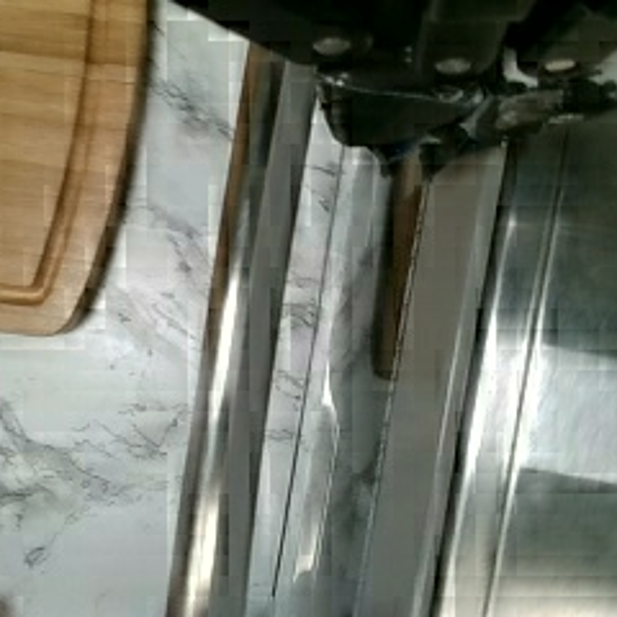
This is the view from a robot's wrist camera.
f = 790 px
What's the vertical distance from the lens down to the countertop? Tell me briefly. The camera is at 396 mm.
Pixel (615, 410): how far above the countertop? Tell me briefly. It's 193 mm up.
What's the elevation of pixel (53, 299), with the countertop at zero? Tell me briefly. Its height is 20 mm.
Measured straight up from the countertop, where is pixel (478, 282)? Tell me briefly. Its height is 193 mm.
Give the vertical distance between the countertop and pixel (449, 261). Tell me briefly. Its height is 185 mm.
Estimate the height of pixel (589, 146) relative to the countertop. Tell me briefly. It's 193 mm up.
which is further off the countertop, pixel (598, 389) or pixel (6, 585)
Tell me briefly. Pixel (598, 389) is higher.
